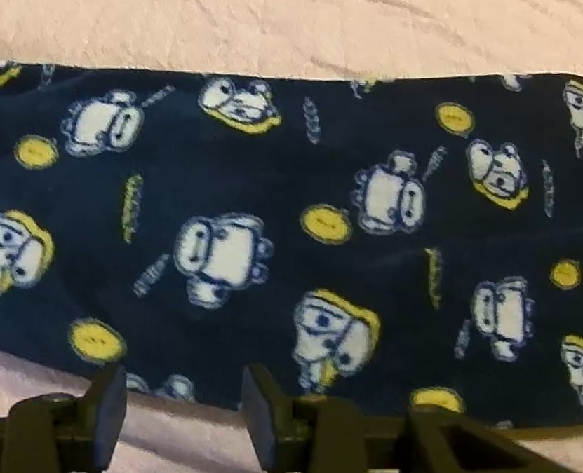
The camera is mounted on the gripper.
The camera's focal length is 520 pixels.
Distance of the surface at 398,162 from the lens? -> 13.7 inches.
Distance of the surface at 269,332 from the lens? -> 11.5 inches.
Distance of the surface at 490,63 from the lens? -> 16.8 inches.
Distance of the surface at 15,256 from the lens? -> 11.2 inches.
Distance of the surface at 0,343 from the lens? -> 10.5 inches.
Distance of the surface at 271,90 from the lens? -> 14.2 inches.
